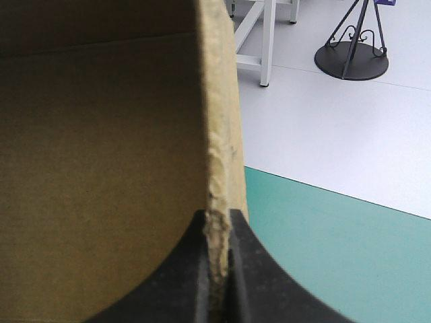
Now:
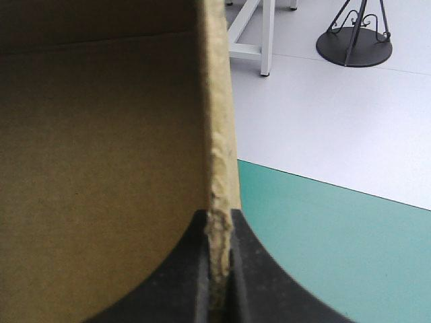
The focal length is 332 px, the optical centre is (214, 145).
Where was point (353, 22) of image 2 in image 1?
[351, 37]
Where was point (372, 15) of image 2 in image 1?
[369, 31]
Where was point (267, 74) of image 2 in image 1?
[267, 84]
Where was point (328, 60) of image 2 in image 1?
[326, 73]
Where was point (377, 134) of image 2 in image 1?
[373, 146]
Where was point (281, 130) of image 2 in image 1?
[279, 140]
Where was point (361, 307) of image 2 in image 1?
[355, 306]
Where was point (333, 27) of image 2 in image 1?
[331, 41]
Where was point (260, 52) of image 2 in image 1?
[259, 63]
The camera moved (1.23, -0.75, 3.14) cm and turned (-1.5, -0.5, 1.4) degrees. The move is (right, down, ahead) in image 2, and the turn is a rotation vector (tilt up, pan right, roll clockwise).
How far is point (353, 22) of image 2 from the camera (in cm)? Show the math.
In image 1: (351, 37)
Lens distortion: small
Corrected for the turn = (351, 37) rotated by (1.5, 0.5, -1.4) degrees = (353, 23)
Parallax in y = 23 − 22 = 1 px, too small to triangulate
Estimated depth ≈ 255.4 cm
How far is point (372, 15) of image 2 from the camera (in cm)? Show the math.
In image 1: (369, 31)
Lens distortion: small
Corrected for the turn = (369, 31) rotated by (1.5, 0.5, -1.4) degrees = (371, 17)
Parallax in y = 17 − 15 = 2 px, too small to triangulate
Estimated depth ≈ 263.1 cm
